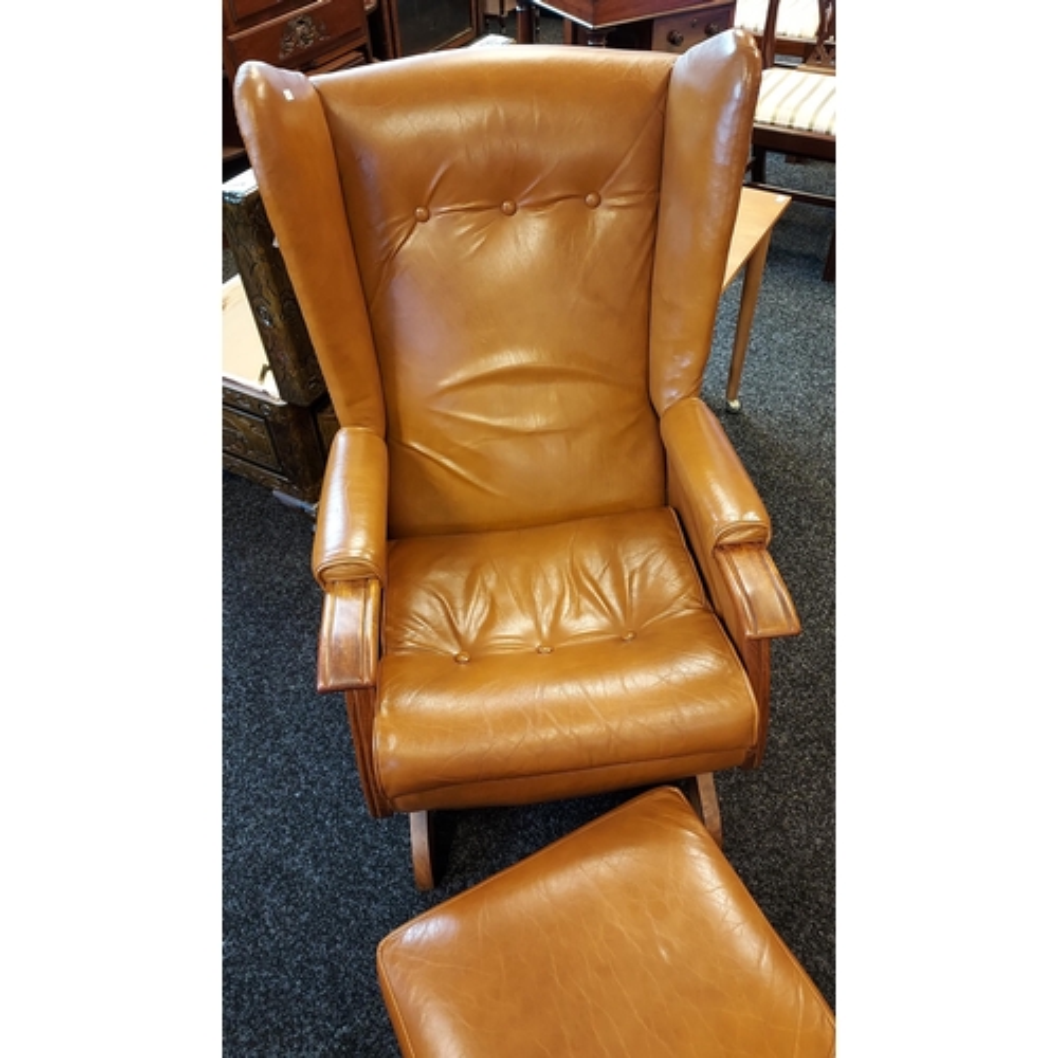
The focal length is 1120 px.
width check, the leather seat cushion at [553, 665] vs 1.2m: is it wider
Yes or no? no
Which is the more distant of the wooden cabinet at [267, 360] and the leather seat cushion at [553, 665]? wooden cabinet
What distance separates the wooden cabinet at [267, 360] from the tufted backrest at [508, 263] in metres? 0.59
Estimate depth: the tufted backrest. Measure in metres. 1.83
